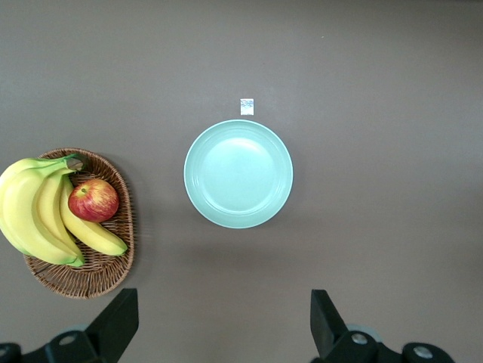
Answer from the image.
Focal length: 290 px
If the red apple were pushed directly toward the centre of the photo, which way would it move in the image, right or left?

right

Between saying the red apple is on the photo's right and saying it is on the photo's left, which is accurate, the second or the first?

the second

